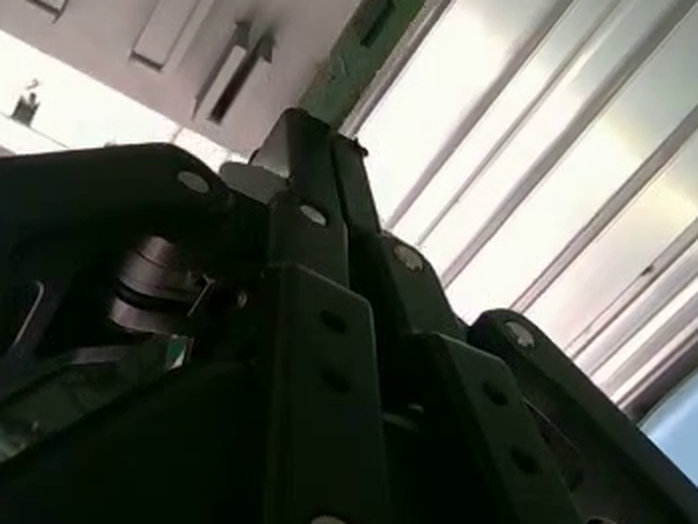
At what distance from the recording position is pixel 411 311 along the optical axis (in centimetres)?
11.8

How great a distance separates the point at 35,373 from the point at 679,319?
358 millimetres

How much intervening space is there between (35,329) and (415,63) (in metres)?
0.244

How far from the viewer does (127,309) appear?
4.34 inches

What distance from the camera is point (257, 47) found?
290 mm

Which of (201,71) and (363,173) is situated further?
(201,71)

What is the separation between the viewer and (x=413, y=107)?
326 mm

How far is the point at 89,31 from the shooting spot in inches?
11.43

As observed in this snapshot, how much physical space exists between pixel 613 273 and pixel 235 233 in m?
0.295

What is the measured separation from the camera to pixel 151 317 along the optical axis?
0.111 m

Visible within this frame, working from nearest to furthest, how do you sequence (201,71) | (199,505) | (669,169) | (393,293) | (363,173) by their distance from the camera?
(199,505) → (393,293) → (363,173) → (201,71) → (669,169)

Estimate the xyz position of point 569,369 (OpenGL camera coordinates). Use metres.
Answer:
(0.033, -0.016, -0.128)

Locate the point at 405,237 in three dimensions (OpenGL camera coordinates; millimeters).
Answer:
(24, 12, -362)

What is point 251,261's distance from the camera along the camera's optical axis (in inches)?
4.68

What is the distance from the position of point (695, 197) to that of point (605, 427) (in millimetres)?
274

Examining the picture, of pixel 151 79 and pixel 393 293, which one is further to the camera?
pixel 151 79

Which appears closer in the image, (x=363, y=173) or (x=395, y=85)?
(x=363, y=173)

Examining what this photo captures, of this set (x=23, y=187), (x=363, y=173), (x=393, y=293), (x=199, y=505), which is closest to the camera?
(x=199, y=505)

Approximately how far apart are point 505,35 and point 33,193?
25.4 cm

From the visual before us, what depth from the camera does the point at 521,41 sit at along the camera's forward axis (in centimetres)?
31.4

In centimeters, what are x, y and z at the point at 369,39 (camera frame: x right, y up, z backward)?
(0.4, 5.0, -17.6)

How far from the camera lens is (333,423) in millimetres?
80

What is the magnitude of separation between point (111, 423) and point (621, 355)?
1.205 feet
